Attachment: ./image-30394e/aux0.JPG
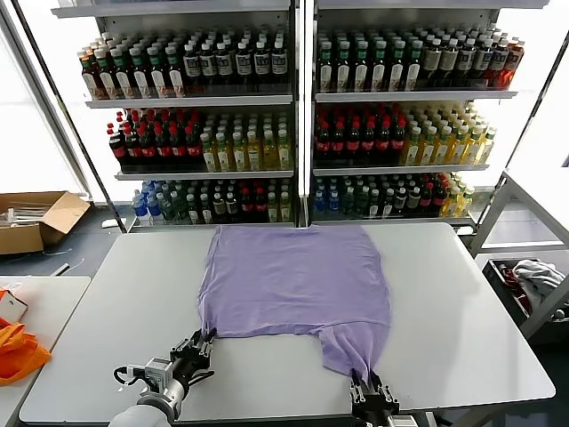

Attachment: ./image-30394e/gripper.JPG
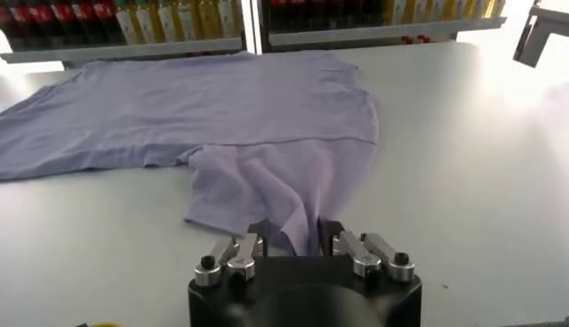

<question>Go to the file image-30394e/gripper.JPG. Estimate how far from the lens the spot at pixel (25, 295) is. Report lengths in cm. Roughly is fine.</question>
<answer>About 25 centimetres.</answer>
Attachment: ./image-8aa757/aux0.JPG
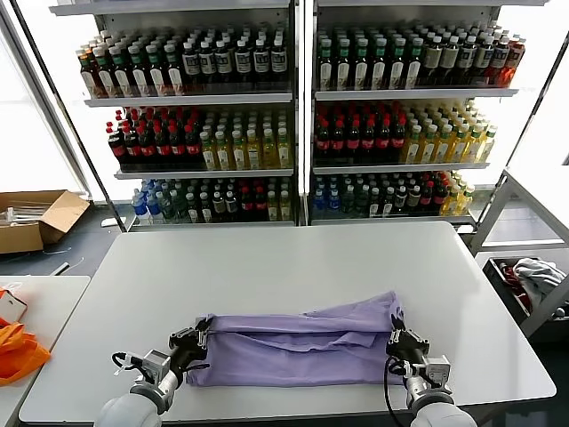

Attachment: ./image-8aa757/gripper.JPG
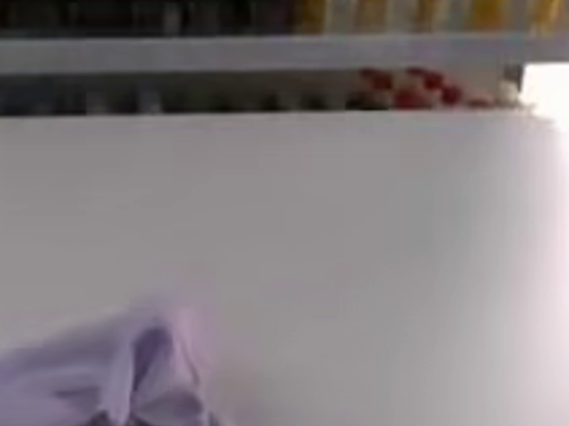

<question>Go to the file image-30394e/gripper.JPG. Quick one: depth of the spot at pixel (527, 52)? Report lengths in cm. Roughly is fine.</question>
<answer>About 99 centimetres.</answer>
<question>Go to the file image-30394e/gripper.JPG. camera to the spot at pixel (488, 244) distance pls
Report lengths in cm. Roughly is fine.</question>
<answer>About 27 centimetres.</answer>
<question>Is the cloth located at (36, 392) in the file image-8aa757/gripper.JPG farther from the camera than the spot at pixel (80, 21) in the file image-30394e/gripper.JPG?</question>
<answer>Nope.</answer>
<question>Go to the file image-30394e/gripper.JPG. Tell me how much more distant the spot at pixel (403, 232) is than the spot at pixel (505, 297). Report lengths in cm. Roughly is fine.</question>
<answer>About 5 centimetres.</answer>
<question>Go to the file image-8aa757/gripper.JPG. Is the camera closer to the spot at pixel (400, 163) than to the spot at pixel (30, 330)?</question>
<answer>Nope.</answer>
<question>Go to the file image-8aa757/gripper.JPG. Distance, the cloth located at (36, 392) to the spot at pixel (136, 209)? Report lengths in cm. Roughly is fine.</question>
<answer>About 18 centimetres.</answer>
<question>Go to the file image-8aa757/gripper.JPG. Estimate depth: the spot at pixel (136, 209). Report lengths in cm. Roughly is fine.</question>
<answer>About 45 centimetres.</answer>
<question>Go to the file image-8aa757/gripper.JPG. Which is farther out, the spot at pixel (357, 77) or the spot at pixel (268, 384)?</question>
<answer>The spot at pixel (357, 77).</answer>
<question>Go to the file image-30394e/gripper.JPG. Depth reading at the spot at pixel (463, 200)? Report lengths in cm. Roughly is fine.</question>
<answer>About 31 centimetres.</answer>
